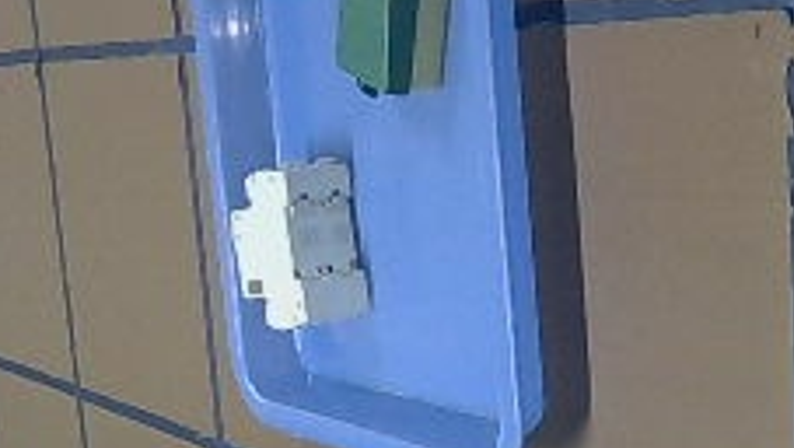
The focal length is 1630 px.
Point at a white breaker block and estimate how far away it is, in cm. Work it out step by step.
Position in the image: (295, 239)
Edges: (284, 165), (310, 324)
Size in the image = sqrt((310 - 284)^2 + (324 - 165)^2) = 161 px
Physical size ≈ 7.4 cm
Distance = focal length * physical size / size in the image = 1630 * 7.4 / 161 = 74.9 cm
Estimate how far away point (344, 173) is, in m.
0.753
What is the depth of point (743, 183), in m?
0.540
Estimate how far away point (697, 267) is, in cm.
56.6
